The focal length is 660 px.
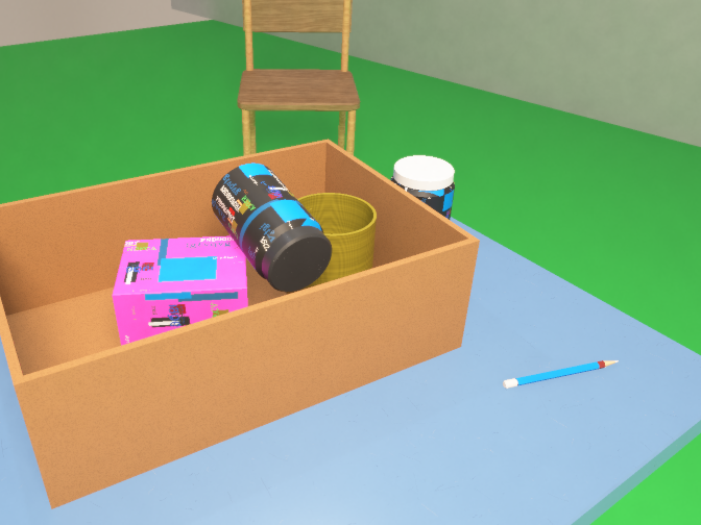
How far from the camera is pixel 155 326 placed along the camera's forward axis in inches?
21.74

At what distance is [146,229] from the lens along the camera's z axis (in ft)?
2.243

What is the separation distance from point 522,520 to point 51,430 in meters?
0.335

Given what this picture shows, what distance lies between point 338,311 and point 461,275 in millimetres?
128

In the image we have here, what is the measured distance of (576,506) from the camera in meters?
0.494

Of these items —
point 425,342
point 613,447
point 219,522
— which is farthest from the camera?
point 425,342

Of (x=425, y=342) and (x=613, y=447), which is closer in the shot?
(x=613, y=447)

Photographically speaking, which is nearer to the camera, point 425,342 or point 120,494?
point 120,494

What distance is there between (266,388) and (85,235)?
267 millimetres

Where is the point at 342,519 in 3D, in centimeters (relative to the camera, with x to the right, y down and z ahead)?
(-0.6, 18.4, 47.3)

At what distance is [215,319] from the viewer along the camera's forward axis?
46.7 cm

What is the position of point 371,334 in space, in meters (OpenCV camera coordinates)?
(0.018, 0.062, 0.563)

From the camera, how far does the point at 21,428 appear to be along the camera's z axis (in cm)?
52.7

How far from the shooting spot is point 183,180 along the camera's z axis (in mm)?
679

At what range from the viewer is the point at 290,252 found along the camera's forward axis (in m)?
0.532

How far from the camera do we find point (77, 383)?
426 millimetres

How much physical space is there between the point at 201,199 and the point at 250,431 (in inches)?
10.84

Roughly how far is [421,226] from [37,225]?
0.368 m

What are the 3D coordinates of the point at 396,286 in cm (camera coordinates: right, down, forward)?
(3.8, 2.0, 55.1)

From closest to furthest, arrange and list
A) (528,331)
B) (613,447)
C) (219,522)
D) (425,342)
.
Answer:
(219,522) → (613,447) → (425,342) → (528,331)

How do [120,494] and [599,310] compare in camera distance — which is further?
[599,310]

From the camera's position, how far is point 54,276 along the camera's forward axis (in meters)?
0.653

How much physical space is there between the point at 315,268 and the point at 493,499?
229 mm
